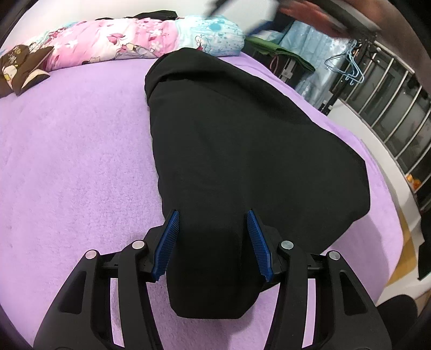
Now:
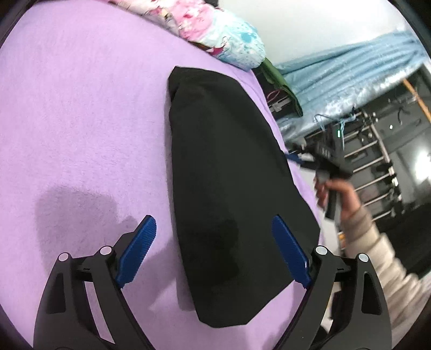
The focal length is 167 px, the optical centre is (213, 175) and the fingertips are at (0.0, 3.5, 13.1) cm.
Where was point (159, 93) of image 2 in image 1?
[141, 102]
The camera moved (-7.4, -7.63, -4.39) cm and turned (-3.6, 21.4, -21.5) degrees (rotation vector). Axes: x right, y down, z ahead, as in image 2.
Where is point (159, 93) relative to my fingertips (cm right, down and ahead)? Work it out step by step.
Match in image 1: (141, 102)
Lens distortion: large, but it has little effect on this depth
Without the rotation = (141, 102) rotated by (3.6, -21.4, 21.5) degrees = (93, 28)
Parallax in x = 93 - 159 = -66 px
Pixels from centre = 93 - 213 = -120 px
Depth = (focal length · move right - pixels from centre · move ahead) / parallax = (167 · (-7.4) - (-120) · (-4.39)) / (-66) = (-1235.8 - 526.8) / (-66) = -1762.6 / (-66) = 26.7 cm
Right of the camera ≈ -9.9 cm
Down from the camera ≈ -14.9 cm
Offset = (right, down, depth) - fingertips = (-9.9, -14.9, 26.7) - (0.0, 3.5, 13.1) = (-9.9, -18.4, 13.6) cm
If I closed now, would that point be between the fingertips? no
